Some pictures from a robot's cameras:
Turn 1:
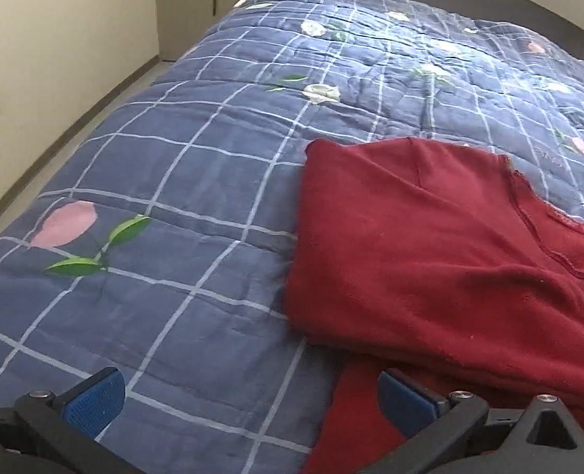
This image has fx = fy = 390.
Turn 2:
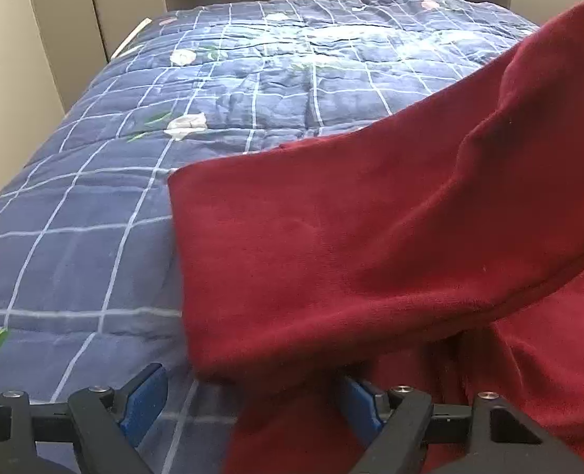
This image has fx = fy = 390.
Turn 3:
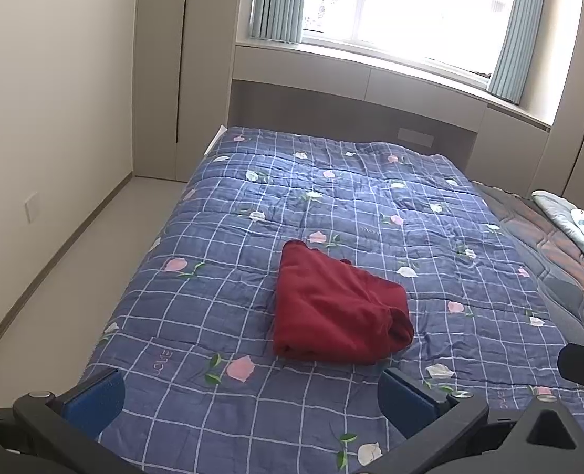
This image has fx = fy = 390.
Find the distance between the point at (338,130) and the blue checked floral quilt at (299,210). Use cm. The point at (338,130) and the blue checked floral quilt at (299,210) sit about 154.4 centimetres from each other.
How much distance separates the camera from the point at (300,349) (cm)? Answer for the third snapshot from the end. The estimated depth of the point at (300,349) from the camera is 19.6 centimetres.
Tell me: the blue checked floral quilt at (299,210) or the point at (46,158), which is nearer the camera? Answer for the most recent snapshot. Of the blue checked floral quilt at (299,210) and the point at (46,158), the one in front from the camera's view is the blue checked floral quilt at (299,210).
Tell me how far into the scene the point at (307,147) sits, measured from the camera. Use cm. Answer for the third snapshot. The scene depth at the point at (307,147) is 150.4 centimetres.
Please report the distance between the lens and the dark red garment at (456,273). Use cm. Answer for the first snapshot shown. Measured from the camera, the dark red garment at (456,273) is 21.1 centimetres away.
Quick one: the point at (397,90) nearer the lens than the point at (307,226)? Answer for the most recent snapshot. no
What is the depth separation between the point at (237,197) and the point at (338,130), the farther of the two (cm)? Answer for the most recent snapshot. Along the viewing axis, the point at (338,130) lies beyond the point at (237,197) by 138.7 centimetres.
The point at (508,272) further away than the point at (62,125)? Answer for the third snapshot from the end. no
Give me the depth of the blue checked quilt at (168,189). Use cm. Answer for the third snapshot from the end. The depth of the blue checked quilt at (168,189) is 26.7 centimetres.
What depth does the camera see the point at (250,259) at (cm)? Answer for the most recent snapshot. The depth of the point at (250,259) is 83.2 centimetres.
